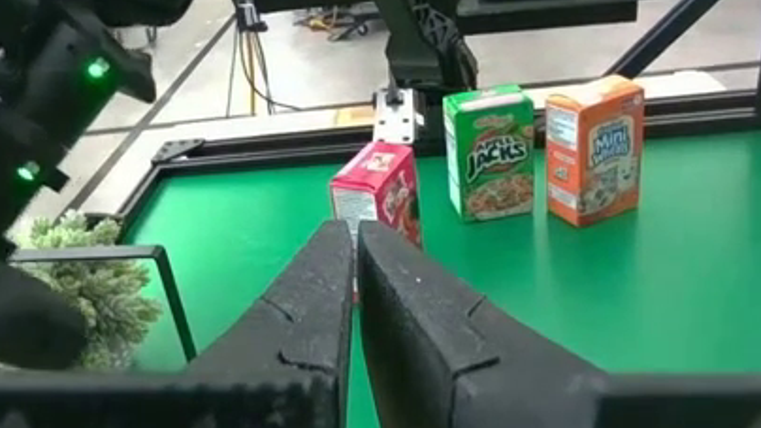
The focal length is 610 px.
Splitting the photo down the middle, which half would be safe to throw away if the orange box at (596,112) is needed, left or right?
Left.
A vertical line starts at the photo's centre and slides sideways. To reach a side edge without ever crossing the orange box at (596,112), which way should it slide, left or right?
Left.
